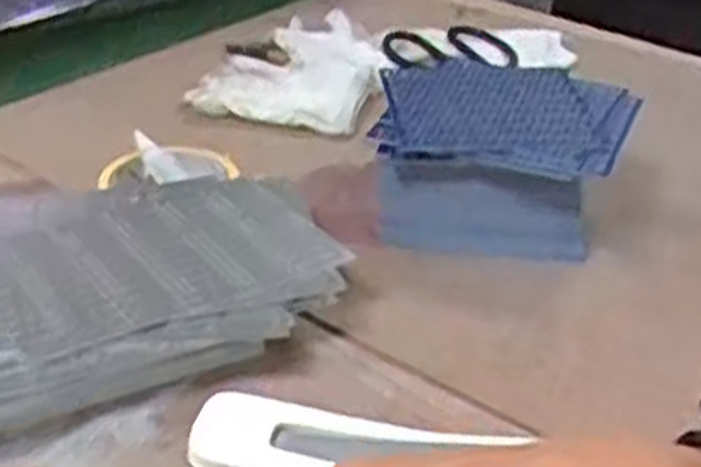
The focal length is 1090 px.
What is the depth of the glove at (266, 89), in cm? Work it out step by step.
Edge pixels: (185, 93), (357, 121)
Real size ≈ 14.4 cm
Apparent size = √((357 − 185)² + (121 − 93)²) = 174 px
Depth = focal length × real size ÷ apparent size = 1090 × 14.4 ÷ 174 = 90.2 cm
